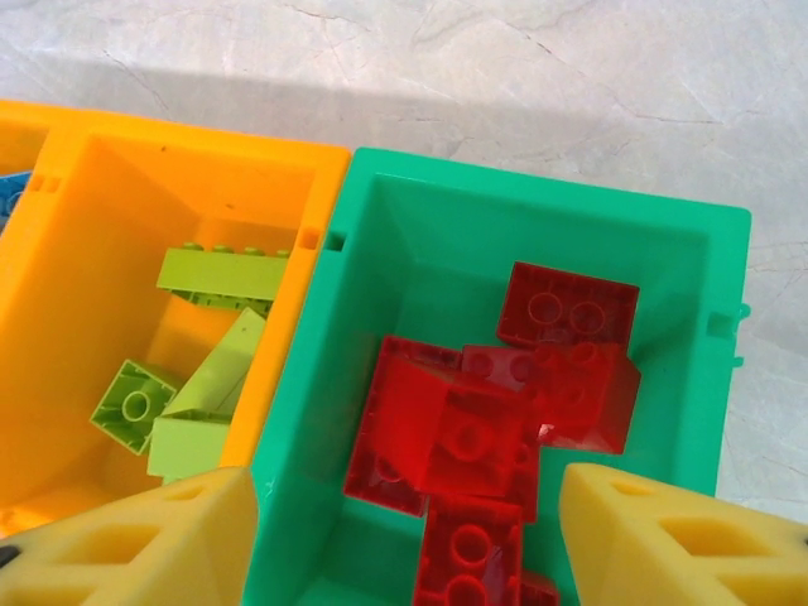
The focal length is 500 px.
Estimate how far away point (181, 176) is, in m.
0.207
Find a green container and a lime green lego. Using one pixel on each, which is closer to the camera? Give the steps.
Green container: pixel (427, 234), depth ≈ 19.3 cm
Lime green lego: pixel (142, 390), depth ≈ 21.8 cm
Comparison: 19.3 < 21.8
Answer: green container
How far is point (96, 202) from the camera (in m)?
0.204
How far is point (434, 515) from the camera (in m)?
0.164
